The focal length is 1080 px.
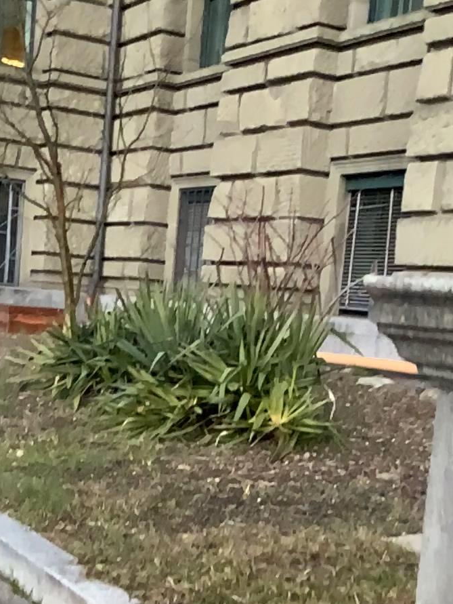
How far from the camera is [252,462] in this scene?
4.83 m

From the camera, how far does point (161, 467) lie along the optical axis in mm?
4746

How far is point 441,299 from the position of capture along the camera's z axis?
58.6 inches

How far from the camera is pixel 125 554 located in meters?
3.40

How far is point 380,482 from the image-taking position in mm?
4382

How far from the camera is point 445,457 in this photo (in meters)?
1.56

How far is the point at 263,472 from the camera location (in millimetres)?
4581
